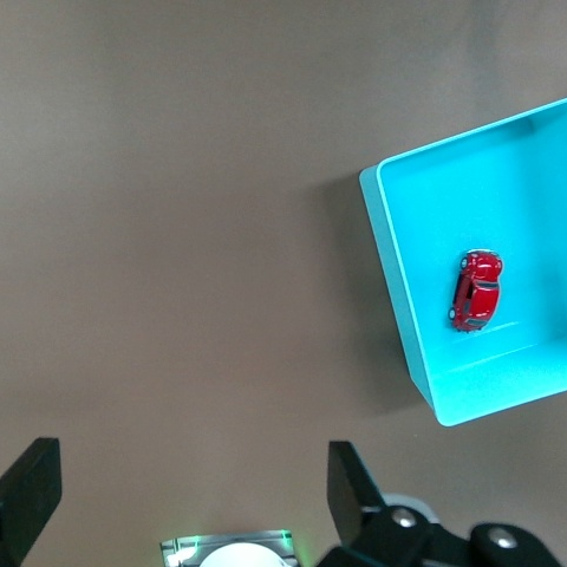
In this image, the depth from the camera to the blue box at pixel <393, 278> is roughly 53.0 cm.
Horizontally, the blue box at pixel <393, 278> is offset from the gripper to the right.
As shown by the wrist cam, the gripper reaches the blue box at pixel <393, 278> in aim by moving up.
